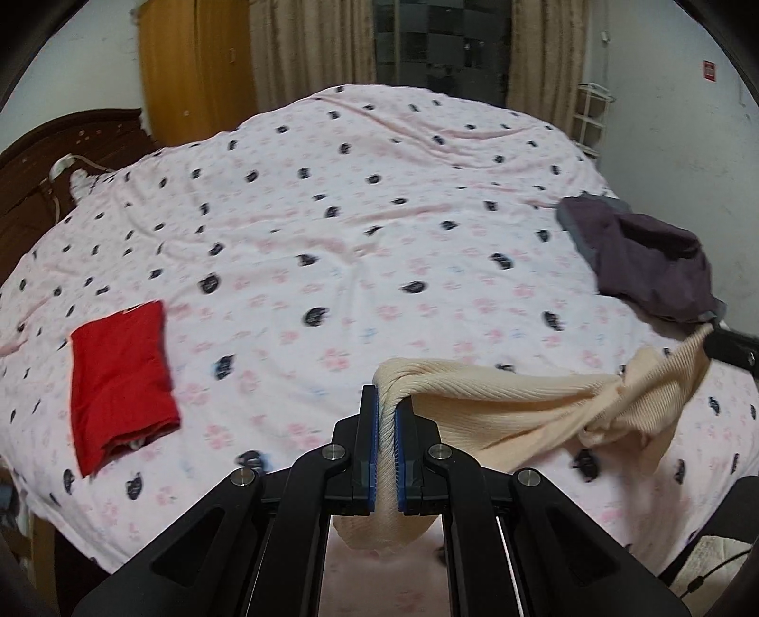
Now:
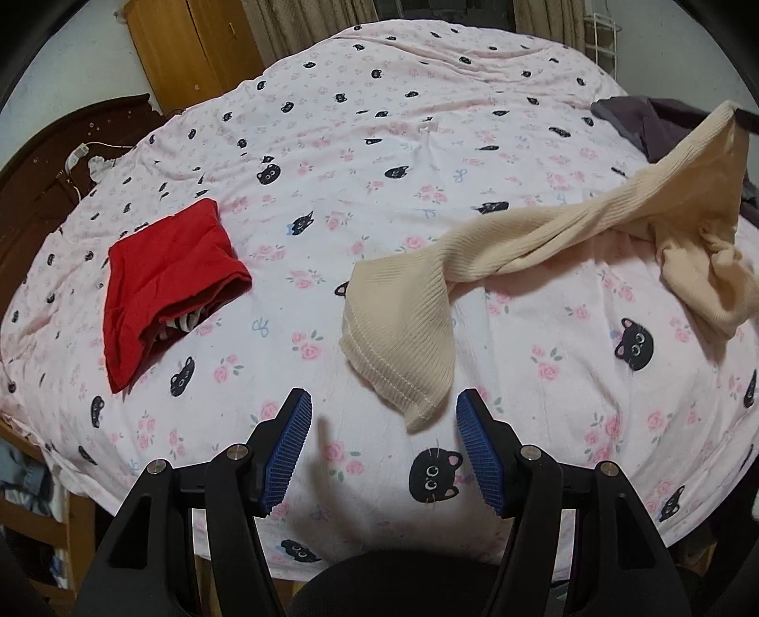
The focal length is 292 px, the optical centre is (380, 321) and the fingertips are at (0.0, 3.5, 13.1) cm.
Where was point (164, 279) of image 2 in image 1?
[116, 397]
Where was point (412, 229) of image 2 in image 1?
[302, 411]
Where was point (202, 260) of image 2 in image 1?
[143, 394]
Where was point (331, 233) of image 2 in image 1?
[241, 396]
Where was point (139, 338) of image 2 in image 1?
[100, 448]
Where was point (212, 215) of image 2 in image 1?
[153, 339]
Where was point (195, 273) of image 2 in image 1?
[138, 406]
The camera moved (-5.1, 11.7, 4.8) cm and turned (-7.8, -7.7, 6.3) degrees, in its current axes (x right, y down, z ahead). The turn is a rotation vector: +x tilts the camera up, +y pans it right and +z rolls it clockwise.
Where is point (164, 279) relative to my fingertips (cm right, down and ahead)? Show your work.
Match in image 1: (116, 397)
Lens distortion: too large to triangulate
Depth by eye ≈ 20.1 cm
Right of the camera ≈ -18.8 cm
Down from the camera ≈ -3.7 cm
From the fingertips = (right, down, depth) − fingertips = (-18.8, -3.7, 20.1) − (0.0, 3.5, 13.1) = (-18.8, -7.2, 7.0) cm
Between the fingers? no
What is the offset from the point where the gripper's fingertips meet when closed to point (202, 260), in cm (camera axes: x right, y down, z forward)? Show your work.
Match in image 1: (143, 394)
Lens distortion: too large to triangulate
Depth by eye ≈ 20.7 cm
Right of the camera ≈ -14.8 cm
Down from the camera ≈ -5.1 cm
From the fingertips = (right, down, depth) − fingertips = (-14.8, -5.1, 20.7) − (0.0, 3.5, 13.1) = (-14.8, -8.6, 7.6) cm
Between the fingers? no
